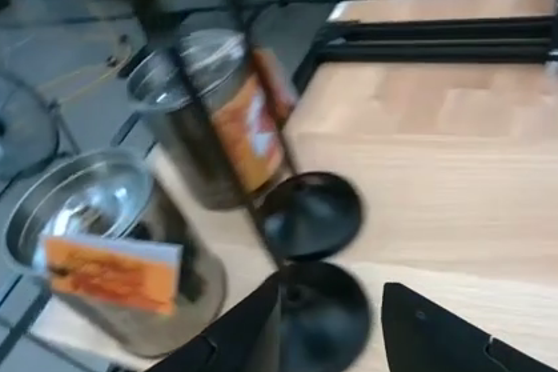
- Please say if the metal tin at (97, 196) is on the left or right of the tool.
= left
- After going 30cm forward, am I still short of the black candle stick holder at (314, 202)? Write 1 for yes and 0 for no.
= 0
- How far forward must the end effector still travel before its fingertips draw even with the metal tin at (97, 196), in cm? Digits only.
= 11.0
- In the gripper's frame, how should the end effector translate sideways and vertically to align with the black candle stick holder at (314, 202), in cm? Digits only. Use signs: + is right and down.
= [0.4, 2.1]
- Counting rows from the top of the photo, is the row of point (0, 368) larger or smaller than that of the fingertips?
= larger
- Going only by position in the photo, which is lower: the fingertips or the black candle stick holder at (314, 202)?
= the fingertips
